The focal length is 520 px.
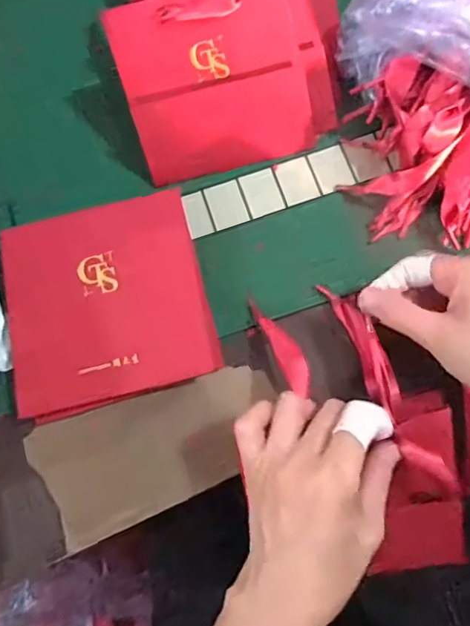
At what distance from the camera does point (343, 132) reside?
0.42 metres

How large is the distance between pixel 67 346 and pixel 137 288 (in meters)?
0.06

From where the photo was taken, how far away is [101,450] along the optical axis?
1.335 feet

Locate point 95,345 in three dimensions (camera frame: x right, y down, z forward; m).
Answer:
(-0.100, 0.021, 0.389)

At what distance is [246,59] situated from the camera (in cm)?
38.4

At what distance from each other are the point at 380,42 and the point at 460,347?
239 millimetres

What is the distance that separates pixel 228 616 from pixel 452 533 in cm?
15.9

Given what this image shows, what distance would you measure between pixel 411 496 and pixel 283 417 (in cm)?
12.1

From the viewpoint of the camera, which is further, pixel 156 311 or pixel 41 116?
pixel 41 116

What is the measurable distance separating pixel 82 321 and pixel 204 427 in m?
0.12

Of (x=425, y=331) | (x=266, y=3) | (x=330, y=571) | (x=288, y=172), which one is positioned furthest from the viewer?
(x=288, y=172)

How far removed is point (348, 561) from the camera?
308 millimetres

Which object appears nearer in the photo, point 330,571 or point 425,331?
point 330,571

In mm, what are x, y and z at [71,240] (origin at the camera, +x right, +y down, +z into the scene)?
(-121, -55, 388)

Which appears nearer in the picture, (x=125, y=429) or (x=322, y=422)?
(x=322, y=422)

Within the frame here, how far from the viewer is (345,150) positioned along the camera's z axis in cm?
42.2

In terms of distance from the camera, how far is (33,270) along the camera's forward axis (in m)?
0.39

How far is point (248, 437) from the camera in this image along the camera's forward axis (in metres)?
0.33

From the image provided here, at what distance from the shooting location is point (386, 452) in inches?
13.13

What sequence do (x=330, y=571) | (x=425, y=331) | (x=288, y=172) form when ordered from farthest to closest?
(x=288, y=172), (x=425, y=331), (x=330, y=571)

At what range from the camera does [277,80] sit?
38.5 centimetres

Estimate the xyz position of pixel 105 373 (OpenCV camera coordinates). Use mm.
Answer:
(-92, 41, 387)

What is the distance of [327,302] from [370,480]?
0.13 m
